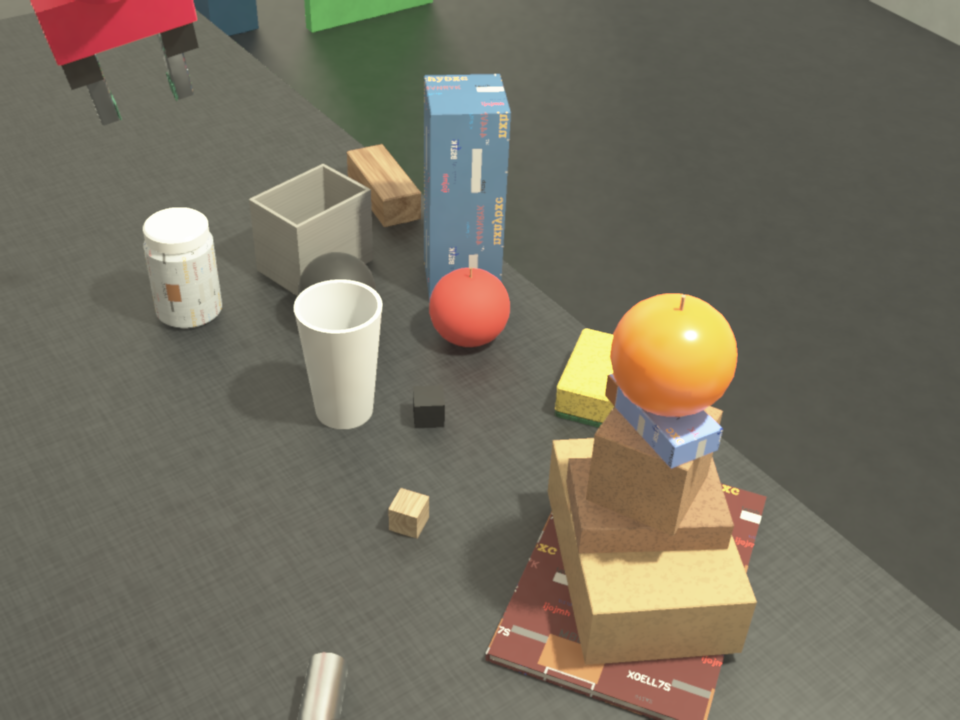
1. I need the actual distance from the jar at (182, 267) to the cup at (340, 351), not the on-screen one. Roughly is fine.
Straight line: 20 centimeters.
2. Given 130 centimeters, is the cup at (340, 351) nearer the camera than that?
yes
3. For this image, is the jar at (182, 267) less than 60 centimeters away from the camera?
no
4. Need depth of the cube at (408, 513) from the camera. Roughly is fine.
The depth is 85 centimeters.
